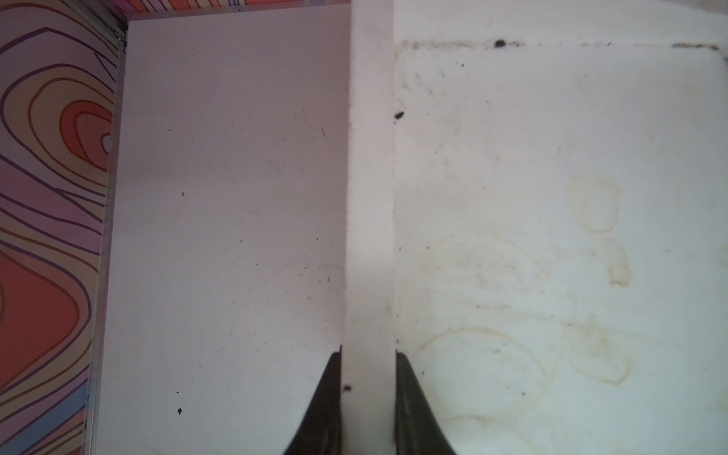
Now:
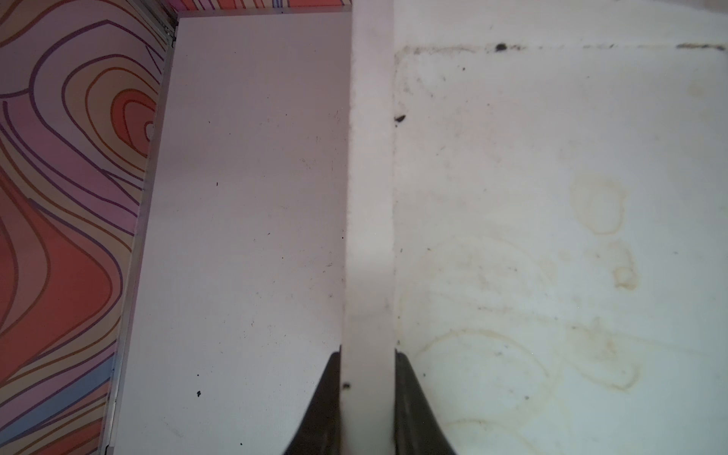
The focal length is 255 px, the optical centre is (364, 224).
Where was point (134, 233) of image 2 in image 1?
[99, 252]
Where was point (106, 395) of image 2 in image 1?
[82, 423]
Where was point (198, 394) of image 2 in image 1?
[179, 411]
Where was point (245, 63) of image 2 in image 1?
[203, 66]
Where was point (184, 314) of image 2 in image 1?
[158, 331]
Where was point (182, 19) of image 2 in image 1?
[132, 22]
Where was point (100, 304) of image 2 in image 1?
[67, 330]
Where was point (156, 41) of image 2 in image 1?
[106, 47]
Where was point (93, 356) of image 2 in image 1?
[64, 385]
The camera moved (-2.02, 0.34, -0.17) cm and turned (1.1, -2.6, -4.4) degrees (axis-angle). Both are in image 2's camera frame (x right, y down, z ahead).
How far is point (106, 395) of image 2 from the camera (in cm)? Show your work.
In image 1: (82, 423)
Lens distortion: small, but non-square pixels can throw off triangulation
Depth by eye ≈ 37.9 cm
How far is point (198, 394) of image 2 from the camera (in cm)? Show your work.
In image 1: (179, 411)
Lens distortion: small, but non-square pixels can throw off triangulation
Depth by eye ≈ 32.8 cm
